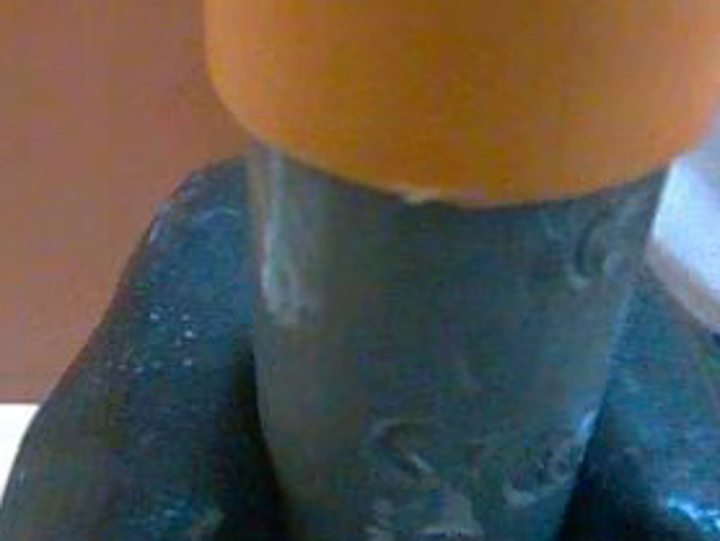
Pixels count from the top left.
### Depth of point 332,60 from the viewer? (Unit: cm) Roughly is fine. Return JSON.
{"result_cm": 5}

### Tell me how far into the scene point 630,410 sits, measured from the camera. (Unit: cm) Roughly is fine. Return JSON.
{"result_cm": 7}

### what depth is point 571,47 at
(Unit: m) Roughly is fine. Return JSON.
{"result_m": 0.05}

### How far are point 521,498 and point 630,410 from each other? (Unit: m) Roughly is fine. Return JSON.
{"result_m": 0.01}

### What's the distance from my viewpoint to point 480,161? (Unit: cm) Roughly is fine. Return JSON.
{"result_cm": 5}

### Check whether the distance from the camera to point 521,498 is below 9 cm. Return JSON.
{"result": true}

